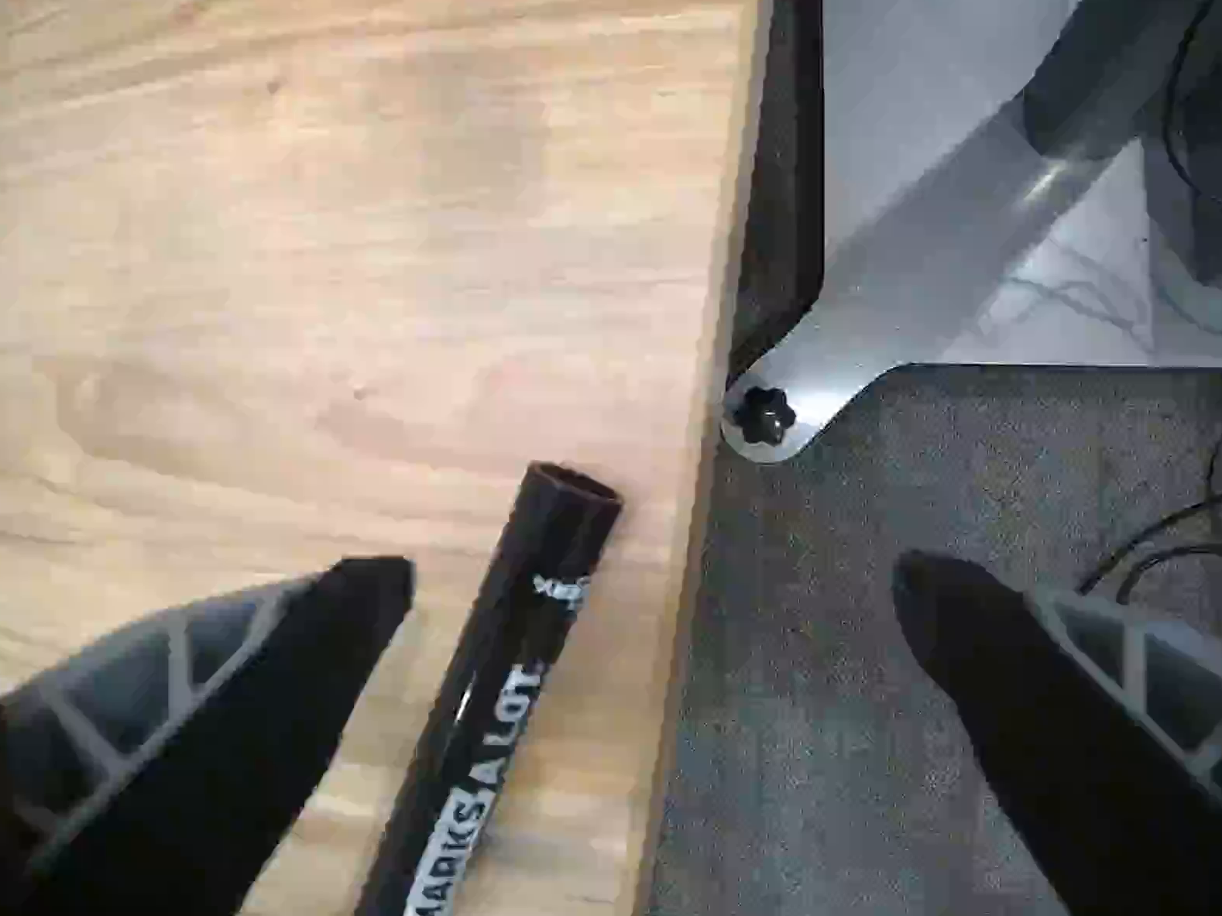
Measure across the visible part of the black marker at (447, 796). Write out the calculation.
Real size ~ 1.8 cm
Edges: (404, 779), (493, 816)
Apparent size = sqrt((493 - 404)**2 + (816 - 779)**2) = 96 px
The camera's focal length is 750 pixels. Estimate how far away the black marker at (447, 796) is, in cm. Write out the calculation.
Distance from the camera = focal length * real size / apparent size = 750 * 1.8 / 96 = 14.1 cm
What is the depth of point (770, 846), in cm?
83.2
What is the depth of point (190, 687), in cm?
7.0
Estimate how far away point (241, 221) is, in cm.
16.8
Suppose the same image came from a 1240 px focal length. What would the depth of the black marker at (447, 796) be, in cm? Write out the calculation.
Distance from the camera = focal length * real size / apparent size = 1240 * 1.8 / 96 = 23.2 cm
